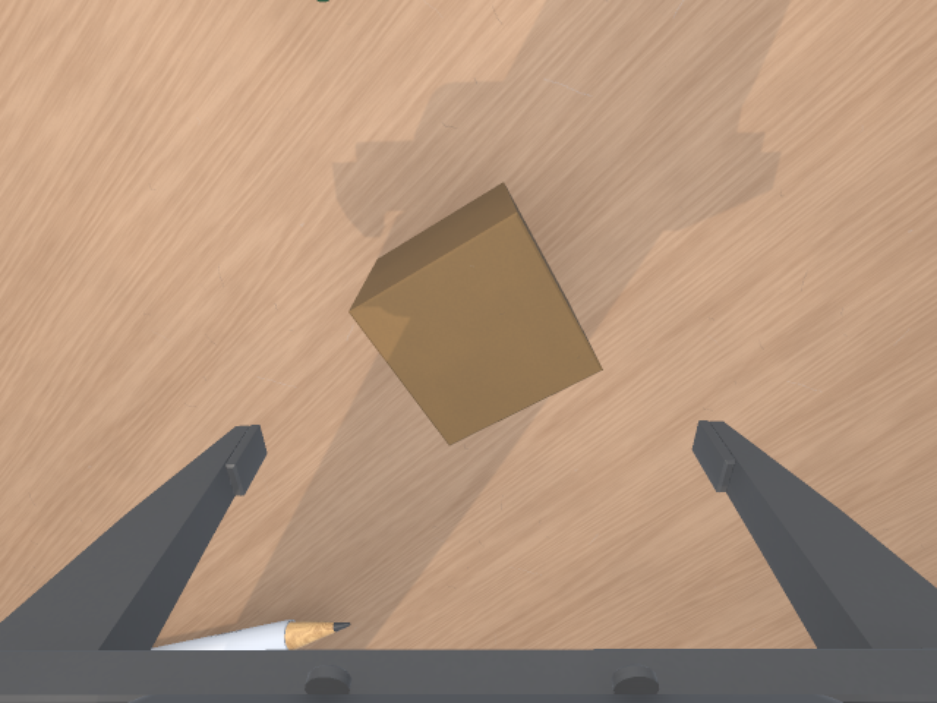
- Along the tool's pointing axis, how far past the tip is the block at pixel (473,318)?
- 4.0 centimeters.
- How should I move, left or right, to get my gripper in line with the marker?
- Left.
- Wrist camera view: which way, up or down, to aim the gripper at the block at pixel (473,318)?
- Up.
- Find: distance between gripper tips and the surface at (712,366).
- 14.1 centimeters.
